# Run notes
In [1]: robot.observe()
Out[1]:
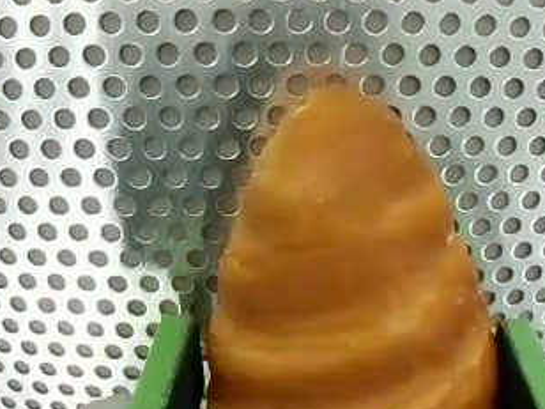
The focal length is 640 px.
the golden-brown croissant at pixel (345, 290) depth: 0.12 m
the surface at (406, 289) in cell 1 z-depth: 0.12 m
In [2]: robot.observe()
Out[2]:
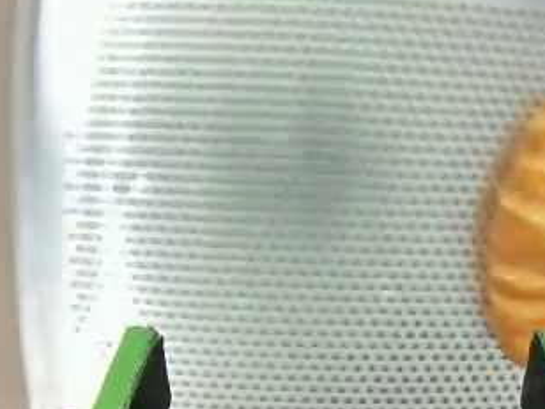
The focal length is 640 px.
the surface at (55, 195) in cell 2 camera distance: 0.35 m
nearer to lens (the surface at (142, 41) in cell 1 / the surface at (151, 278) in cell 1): the surface at (142, 41) in cell 1
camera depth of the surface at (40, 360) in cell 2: 0.36 m
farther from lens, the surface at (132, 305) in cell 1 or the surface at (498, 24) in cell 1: the surface at (132, 305) in cell 1
